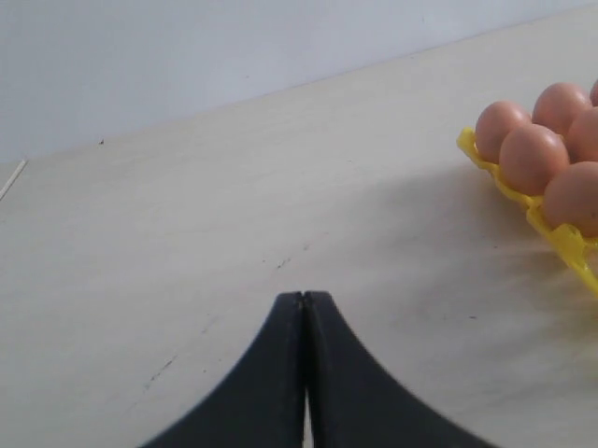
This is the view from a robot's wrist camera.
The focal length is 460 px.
How far is the spot at pixel (157, 98) away from the tray at pixel (561, 243) in meters? Return JSON.
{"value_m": 0.535}
How far from the camera would you say the tray at pixel (561, 243) is in meters? Return JSON.
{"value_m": 0.273}
How far off is the spot at pixel (440, 427) from whoever took this picture in meters? Return JSON.
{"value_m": 0.062}
Could you estimate how far the spot at pixel (330, 343) is from the camera in meters? Return JSON.
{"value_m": 0.089}
If I'm looking through this camera, how far away is the spot at pixel (177, 162) in meters? Return JSON.
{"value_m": 0.555}
